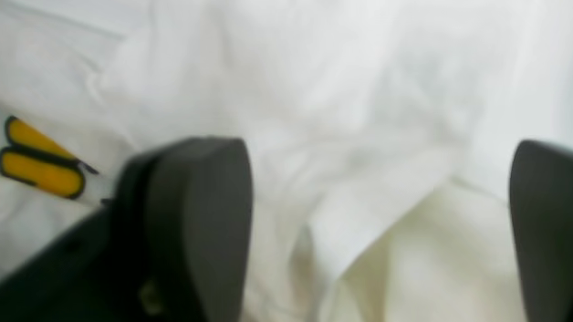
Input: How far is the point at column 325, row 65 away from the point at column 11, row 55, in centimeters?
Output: roughly 19.0 centimeters
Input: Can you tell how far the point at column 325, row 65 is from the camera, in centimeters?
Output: 23.6 centimeters from the camera.
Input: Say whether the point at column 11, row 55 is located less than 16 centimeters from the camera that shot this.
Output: no
